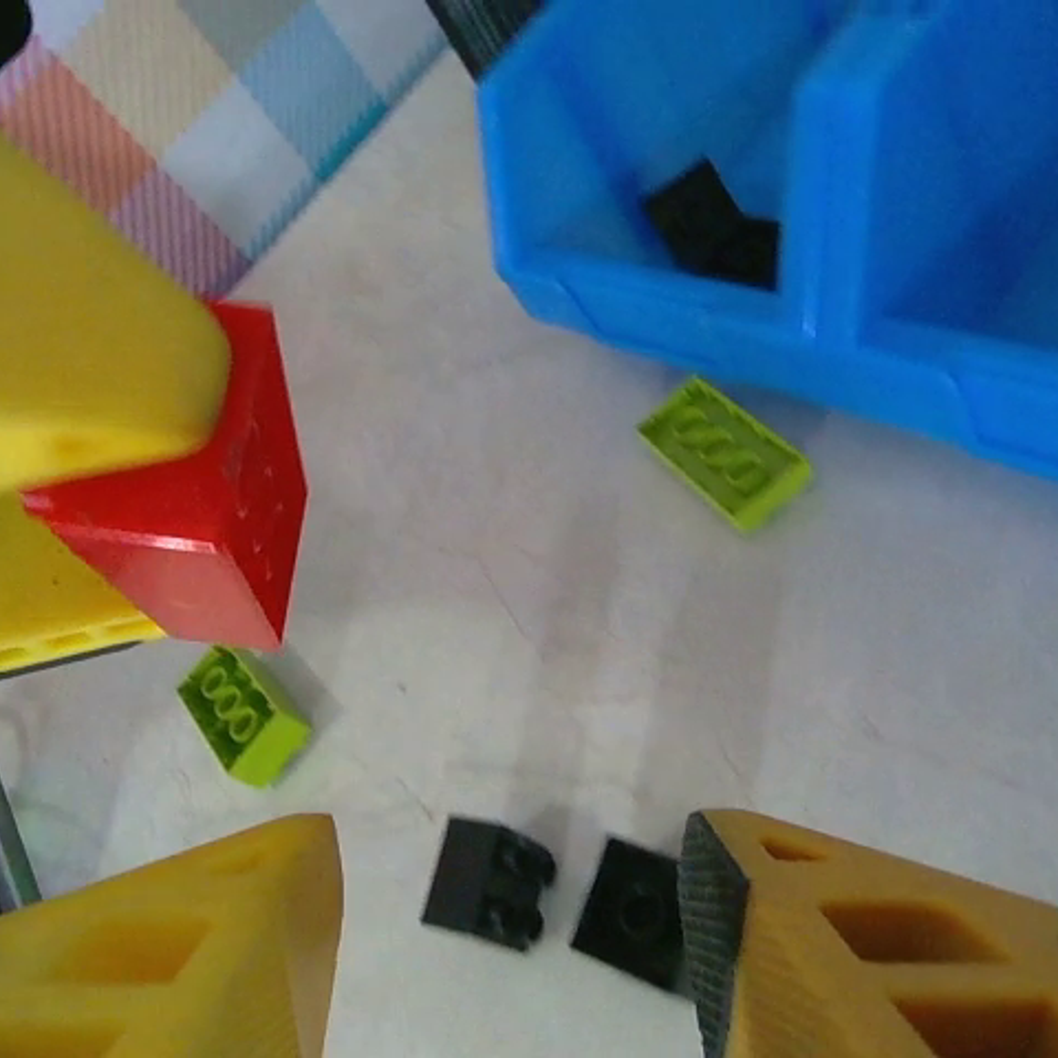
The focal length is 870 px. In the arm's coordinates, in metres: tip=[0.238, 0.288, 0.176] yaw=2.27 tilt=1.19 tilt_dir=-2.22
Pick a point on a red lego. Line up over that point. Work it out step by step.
Red lego: pixel (192, 534)
Going straight down, the gripper lands at: (841, 1051)
Gap right in the image ≈ -0.021 m
Gap up in the image ≈ 0.029 m
Image right, in the arm's axes = (cos(yaw), sin(yaw)) = (cos(2.27), sin(2.27)) = (-0.644, 0.765)
Image up, in the arm's axes = (-sin(yaw), cos(yaw)) = (-0.765, -0.644)
Move = gap right × image right + gap up × image up = -0.021 × (-0.644, 0.765) + 0.029 × (-0.765, -0.644) = (-0.009, -0.035) m
Goal = tip + move = (0.238, 0.288) + (-0.009, -0.035) = (0.229, 0.253) m
Length of the move = √((-0.009)² + (-0.035)²) = 0.036 m
Lined up already (within 0.02 m)? 0.036 ≥ 0.02, so no
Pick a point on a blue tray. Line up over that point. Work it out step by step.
Blue tray: pixel (973, 166)
Going straight down, the gripper lands at: (841, 1051)
Gap right in the image ≈ 0.101 m
Gap up in the image ≈ 0.202 m
Image right, in the arm's axes = (cos(yaw), sin(yaw)) = (cos(2.27), sin(2.27)) = (-0.644, 0.765)
Image up, in the arm's axes = (-sin(yaw), cos(yaw)) = (-0.765, -0.644)
Move = gap right × image right + gap up × image up = 0.101 × (-0.644, 0.765) + 0.202 × (-0.765, -0.644) = (-0.220, -0.053) m
Goal = tip + move = (0.238, 0.288) + (-0.220, -0.053) = (0.018, 0.235) m
Length of the move = √((-0.220)² + (-0.053)²) = 0.226 m
Lined up already (within 0.02 m)? 0.226 ≥ 0.02, so no
